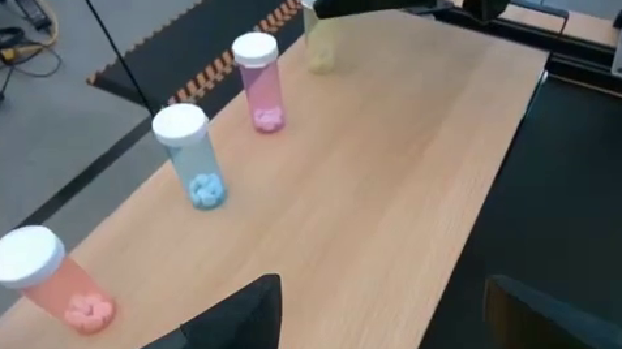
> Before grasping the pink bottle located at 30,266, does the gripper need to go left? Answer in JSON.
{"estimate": true}
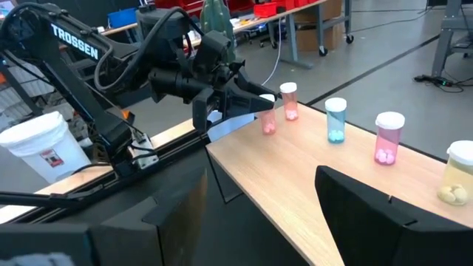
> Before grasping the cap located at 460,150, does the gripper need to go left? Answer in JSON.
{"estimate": false}
